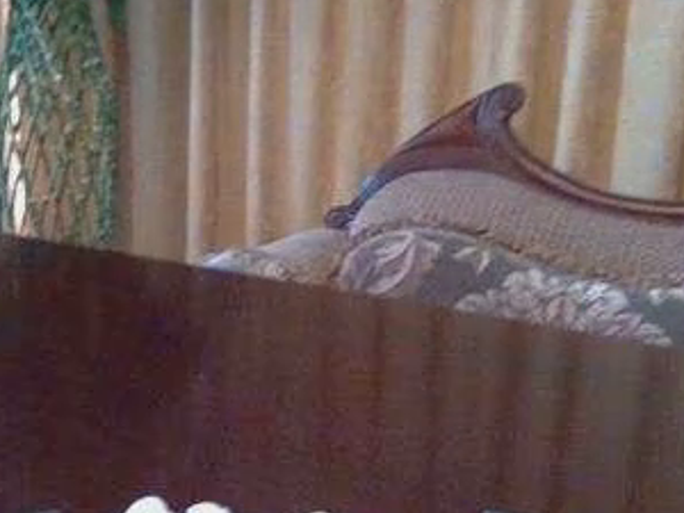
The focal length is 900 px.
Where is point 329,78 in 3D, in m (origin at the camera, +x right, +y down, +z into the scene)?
(-0.041, -0.482, 2.478)

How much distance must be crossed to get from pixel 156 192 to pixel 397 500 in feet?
8.25

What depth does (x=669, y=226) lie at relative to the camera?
1.60 meters

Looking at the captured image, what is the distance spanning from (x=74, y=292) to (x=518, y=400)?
290mm

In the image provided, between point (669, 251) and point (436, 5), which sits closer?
point (669, 251)

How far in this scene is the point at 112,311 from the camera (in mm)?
517

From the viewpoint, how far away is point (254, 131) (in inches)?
98.87

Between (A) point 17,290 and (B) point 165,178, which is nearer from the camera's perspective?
(A) point 17,290

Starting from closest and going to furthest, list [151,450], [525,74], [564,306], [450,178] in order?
[151,450] < [564,306] < [450,178] < [525,74]

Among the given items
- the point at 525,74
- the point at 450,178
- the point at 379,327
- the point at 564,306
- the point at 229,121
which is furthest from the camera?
the point at 229,121

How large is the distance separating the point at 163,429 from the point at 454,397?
0.436ft

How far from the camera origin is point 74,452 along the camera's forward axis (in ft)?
1.12

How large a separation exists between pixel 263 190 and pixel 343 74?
38.7 centimetres

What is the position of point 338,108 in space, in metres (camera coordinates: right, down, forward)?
(-0.016, -0.400, 2.473)

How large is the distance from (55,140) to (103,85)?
197 millimetres

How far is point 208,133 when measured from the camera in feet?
8.50

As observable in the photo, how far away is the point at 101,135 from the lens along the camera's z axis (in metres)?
2.11

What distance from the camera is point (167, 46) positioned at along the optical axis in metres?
2.62

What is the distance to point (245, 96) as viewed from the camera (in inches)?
99.76

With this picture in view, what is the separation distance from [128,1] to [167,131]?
39.8cm

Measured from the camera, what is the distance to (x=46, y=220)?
7.313 feet

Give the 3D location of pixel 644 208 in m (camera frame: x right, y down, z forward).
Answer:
(0.519, -0.081, 1.633)

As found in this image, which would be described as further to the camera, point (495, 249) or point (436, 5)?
point (436, 5)
